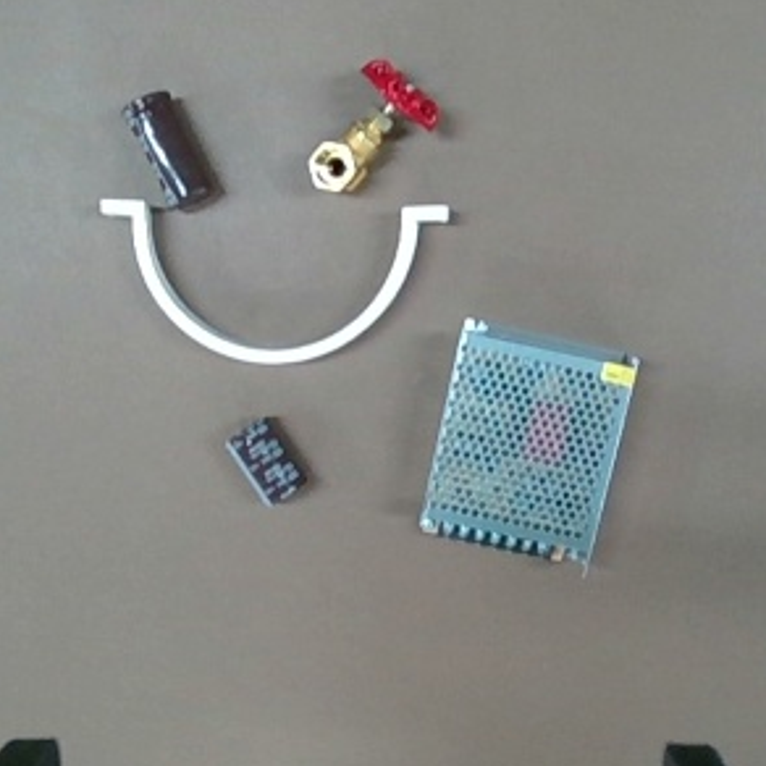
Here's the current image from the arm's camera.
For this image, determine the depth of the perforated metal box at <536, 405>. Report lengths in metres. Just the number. 0.577
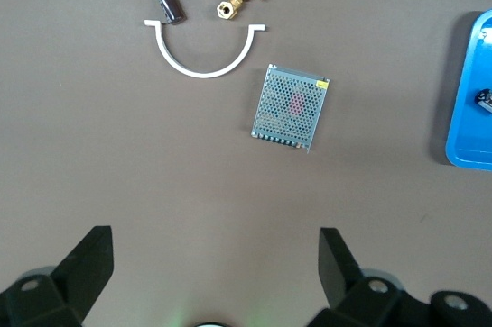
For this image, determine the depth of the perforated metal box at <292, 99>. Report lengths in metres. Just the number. 0.579
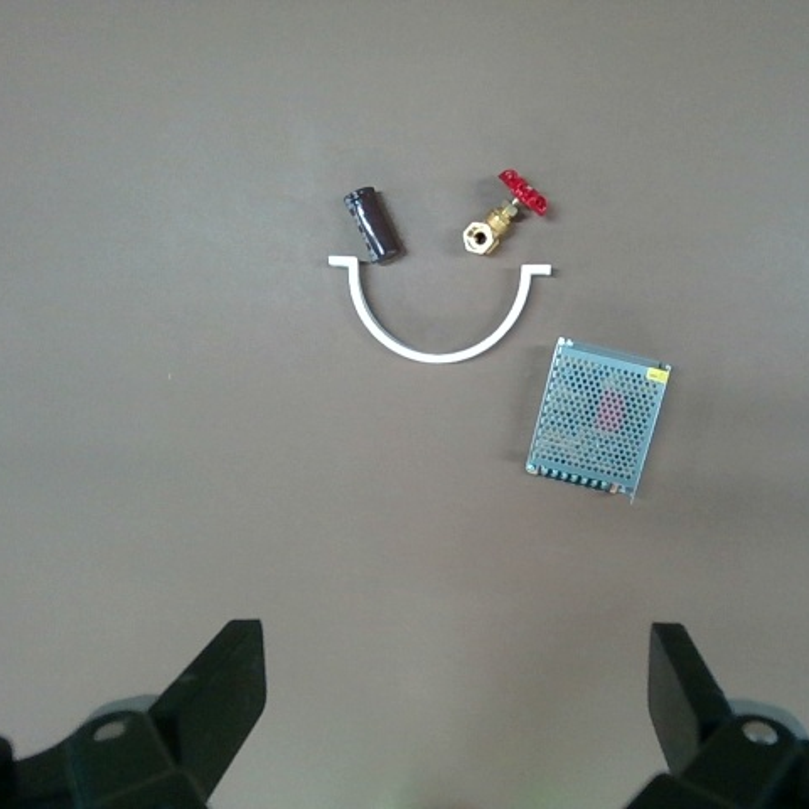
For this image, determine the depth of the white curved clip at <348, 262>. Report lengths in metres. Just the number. 0.580
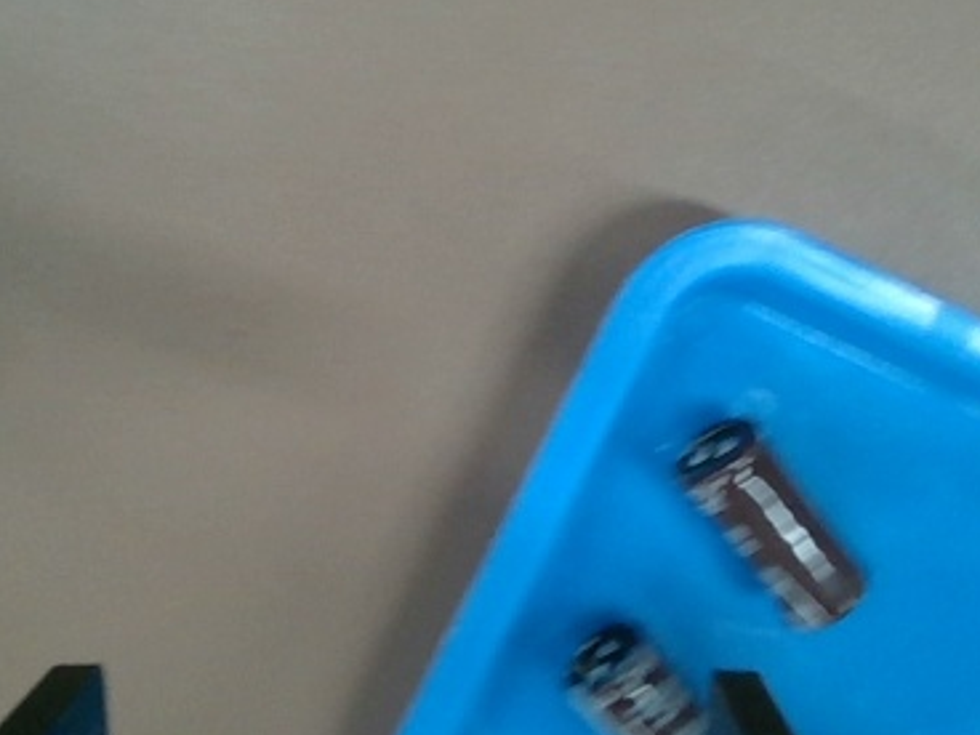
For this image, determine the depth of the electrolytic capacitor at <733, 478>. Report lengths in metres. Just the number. 0.297
